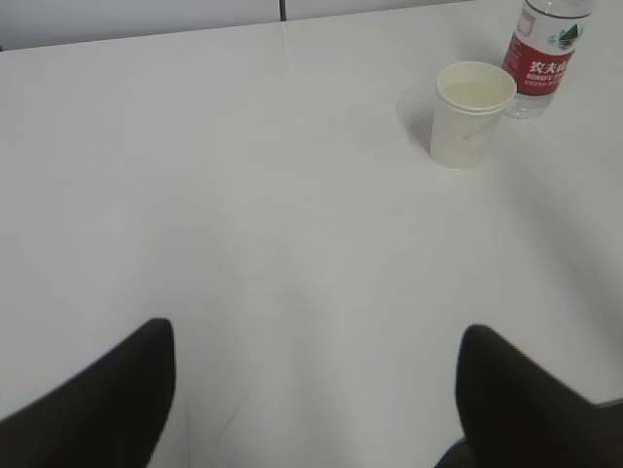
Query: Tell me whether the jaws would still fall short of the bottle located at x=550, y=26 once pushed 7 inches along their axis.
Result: yep
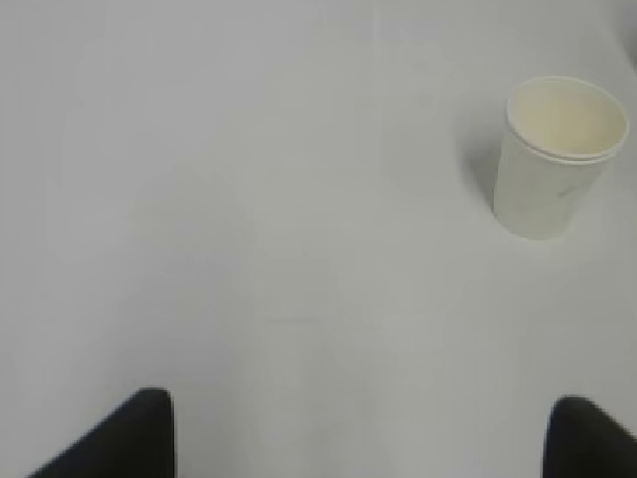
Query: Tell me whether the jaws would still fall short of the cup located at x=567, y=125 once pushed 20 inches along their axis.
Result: nope
